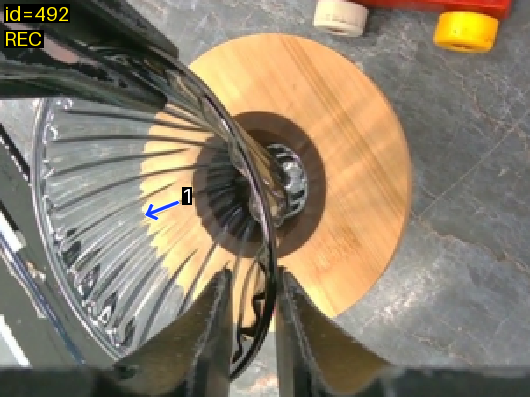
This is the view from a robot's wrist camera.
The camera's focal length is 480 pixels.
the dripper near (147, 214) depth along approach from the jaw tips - 4.6 centimeters
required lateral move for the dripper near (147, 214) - left
